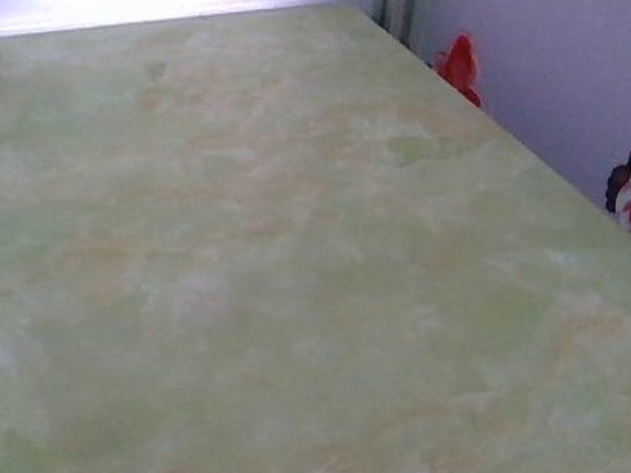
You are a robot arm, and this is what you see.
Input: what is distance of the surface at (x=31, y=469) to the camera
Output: 172 millimetres
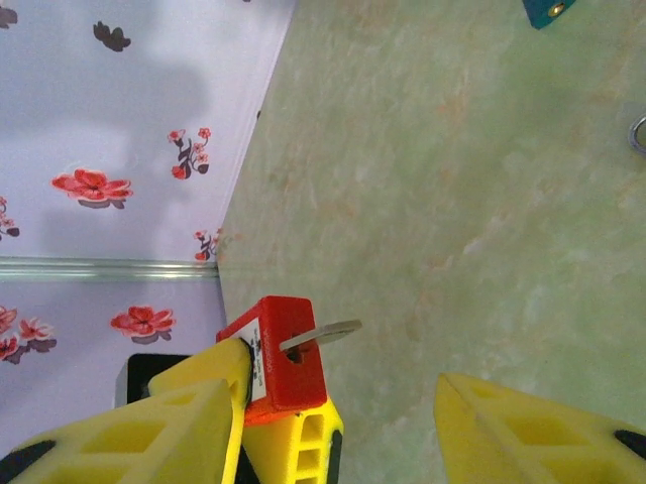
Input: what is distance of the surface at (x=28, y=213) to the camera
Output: 666 millimetres
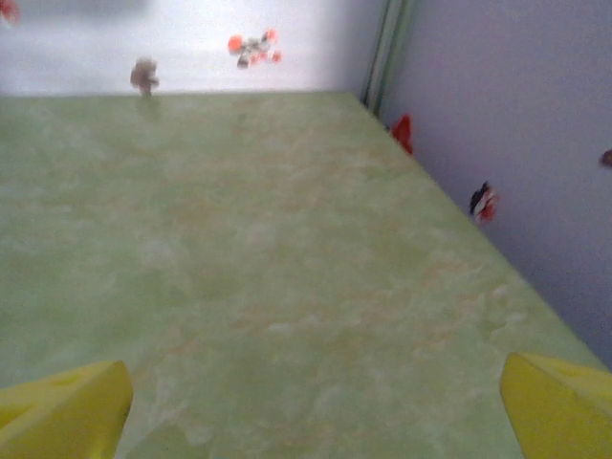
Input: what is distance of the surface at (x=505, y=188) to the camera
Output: 378 millimetres
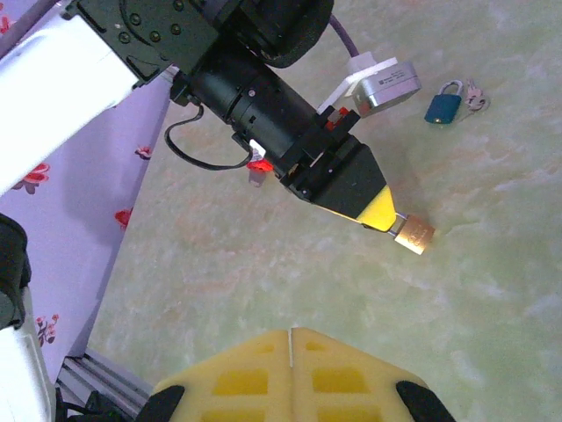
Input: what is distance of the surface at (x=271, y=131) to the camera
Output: 249 millimetres
